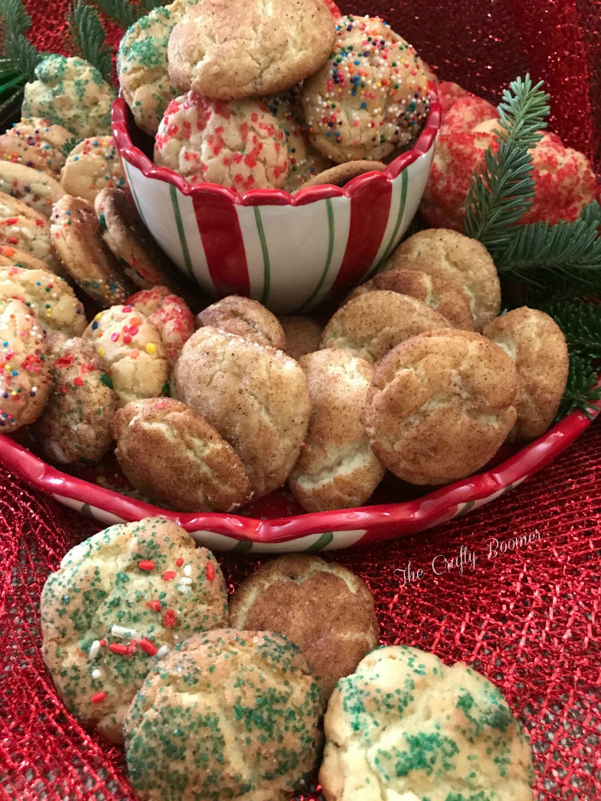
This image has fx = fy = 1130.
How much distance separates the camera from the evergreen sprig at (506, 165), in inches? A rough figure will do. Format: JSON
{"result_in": 23}
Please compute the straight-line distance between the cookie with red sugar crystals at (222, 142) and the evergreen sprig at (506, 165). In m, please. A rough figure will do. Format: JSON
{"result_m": 0.15}
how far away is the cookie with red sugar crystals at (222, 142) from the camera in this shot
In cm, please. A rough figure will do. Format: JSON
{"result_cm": 53}
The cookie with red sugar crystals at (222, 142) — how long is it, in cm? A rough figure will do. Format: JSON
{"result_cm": 6}
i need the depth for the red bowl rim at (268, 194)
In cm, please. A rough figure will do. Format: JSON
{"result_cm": 52}
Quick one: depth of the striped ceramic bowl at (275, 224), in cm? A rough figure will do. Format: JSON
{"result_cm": 53}
